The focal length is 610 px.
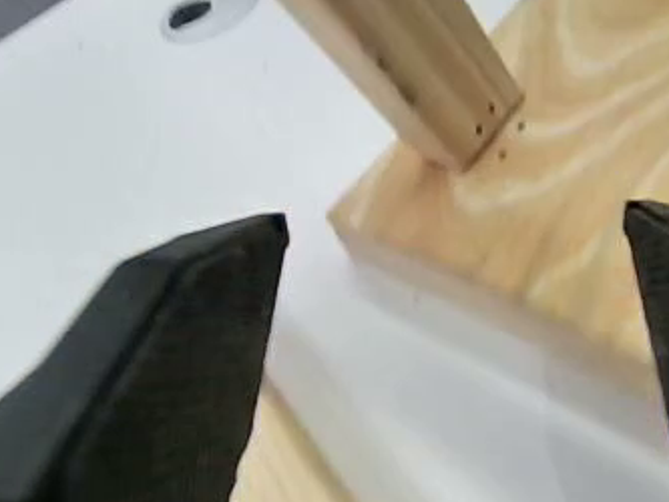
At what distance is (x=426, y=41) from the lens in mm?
174

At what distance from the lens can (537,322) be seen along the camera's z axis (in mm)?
170

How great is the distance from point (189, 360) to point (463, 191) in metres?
0.139

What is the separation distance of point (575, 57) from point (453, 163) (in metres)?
0.063

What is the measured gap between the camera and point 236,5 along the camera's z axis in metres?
0.395

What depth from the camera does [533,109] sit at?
0.665ft

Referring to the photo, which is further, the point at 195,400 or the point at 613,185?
the point at 613,185

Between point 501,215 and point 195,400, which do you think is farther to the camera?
point 501,215

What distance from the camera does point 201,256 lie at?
3.18 inches

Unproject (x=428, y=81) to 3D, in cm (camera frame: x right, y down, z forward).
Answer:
(2.9, -5.2, 17.9)

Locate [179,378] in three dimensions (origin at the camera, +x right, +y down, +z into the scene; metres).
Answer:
(-0.017, 0.014, 0.074)

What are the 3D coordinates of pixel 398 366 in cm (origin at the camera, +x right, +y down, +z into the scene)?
(2.2, 3.9, 20.8)

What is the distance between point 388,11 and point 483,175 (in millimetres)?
64

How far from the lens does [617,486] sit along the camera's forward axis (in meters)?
0.163

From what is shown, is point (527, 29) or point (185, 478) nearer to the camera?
point (185, 478)

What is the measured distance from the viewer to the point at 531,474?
174 mm

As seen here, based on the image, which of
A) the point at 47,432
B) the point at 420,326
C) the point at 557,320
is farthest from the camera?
the point at 420,326

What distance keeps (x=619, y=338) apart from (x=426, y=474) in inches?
2.82

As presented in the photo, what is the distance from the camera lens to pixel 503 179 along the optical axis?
192 mm

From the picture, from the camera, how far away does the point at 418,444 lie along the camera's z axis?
191 mm

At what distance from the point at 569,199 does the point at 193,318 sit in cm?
13.6

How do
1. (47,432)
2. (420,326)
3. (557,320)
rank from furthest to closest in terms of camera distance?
(420,326) > (557,320) > (47,432)

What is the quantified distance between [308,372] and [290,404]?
12mm
